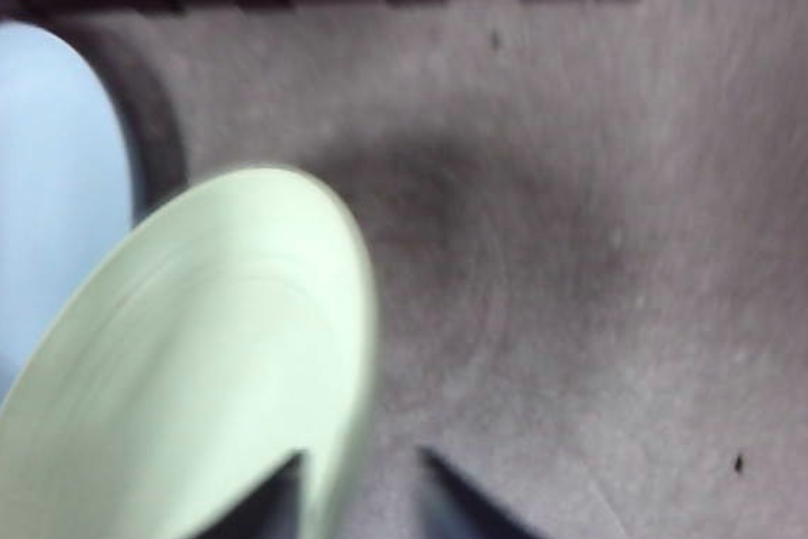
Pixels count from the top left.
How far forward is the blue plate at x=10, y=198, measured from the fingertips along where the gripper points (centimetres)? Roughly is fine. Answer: 27 centimetres.
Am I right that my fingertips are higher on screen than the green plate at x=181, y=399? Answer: No.
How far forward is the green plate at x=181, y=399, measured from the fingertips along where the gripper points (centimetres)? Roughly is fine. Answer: 10 centimetres.
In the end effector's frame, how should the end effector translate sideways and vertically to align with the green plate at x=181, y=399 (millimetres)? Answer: 65 millimetres left / 29 millimetres down.
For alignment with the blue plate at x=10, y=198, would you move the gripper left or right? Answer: Left.
